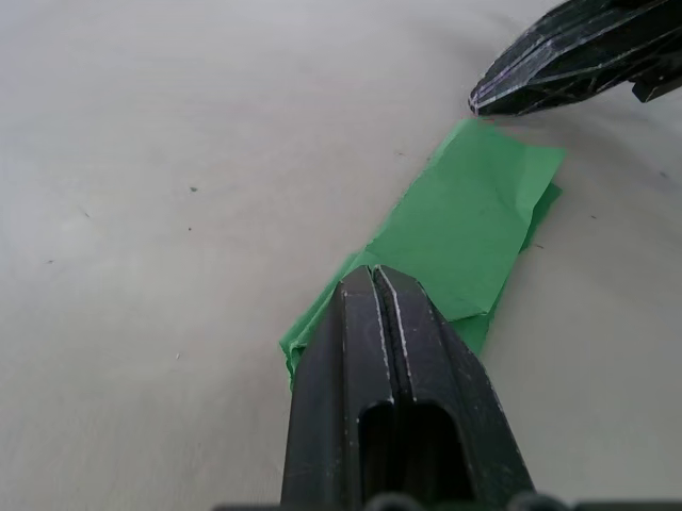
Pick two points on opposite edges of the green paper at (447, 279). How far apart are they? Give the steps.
Real span ≈ 3.9 cm
Opposite edges: (381, 226), (491, 315)
Span in the image = √((491 - 381)² + (315 - 226)²) = 141 px
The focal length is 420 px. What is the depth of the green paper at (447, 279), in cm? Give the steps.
Distance from the camera = focal length · real span / span in the image = 420 · 3.9 / 141 = 11.6 cm
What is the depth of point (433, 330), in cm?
6.7
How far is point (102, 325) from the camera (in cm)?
10.0
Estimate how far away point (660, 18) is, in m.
0.121
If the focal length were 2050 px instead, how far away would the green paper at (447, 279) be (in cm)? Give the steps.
Distance from the camera = focal length · real span / span in the image = 2050 · 3.9 / 141 = 56.7 cm
